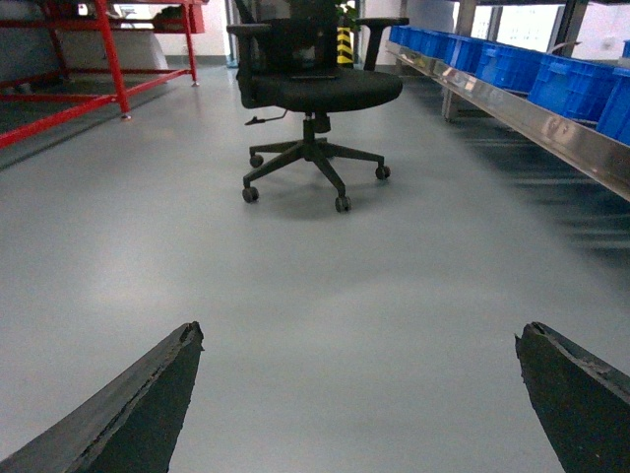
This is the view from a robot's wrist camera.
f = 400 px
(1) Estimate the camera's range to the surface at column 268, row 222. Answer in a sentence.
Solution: Seen from the camera, the surface at column 268, row 222 lies at a depth of 4.6 ft.
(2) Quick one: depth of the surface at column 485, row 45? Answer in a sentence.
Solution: The photo places the surface at column 485, row 45 at a depth of 5.6 ft.
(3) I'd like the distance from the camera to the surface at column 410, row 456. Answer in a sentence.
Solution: The camera sees the surface at column 410, row 456 at a depth of 2.2 ft.
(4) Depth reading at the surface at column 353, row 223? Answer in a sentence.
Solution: The camera's distance to the surface at column 353, row 223 comes out to 4.5 ft.
